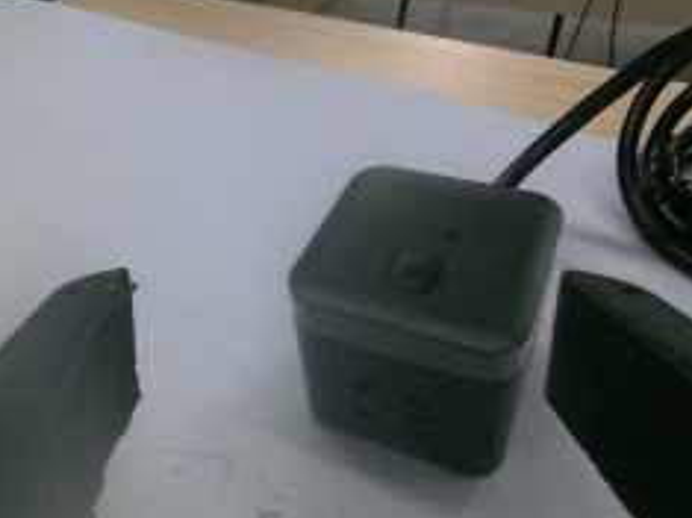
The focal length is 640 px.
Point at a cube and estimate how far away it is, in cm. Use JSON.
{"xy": [425, 307], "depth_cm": 14.8}
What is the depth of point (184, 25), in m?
0.479
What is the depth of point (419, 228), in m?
0.168
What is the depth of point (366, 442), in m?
0.188
